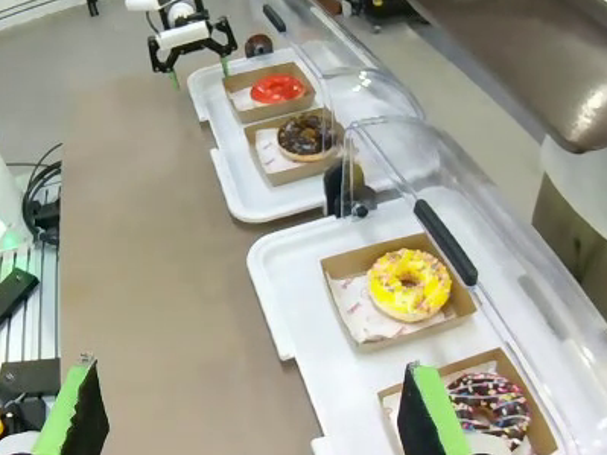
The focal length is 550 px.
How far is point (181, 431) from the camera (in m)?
0.547
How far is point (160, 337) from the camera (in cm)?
64.0
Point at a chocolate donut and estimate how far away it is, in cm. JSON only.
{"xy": [490, 404], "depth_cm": 46.1}
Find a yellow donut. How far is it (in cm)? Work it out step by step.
Position in the image: (409, 280)
Opposite edges: (368, 285), (451, 285)
Apparent span = 451 - 368 = 83 px
Real span ≈ 9.4 cm
Depth = focal length × real span / apparent span = 550 × 9.4 / 83 = 62.3 cm
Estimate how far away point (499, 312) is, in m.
0.368
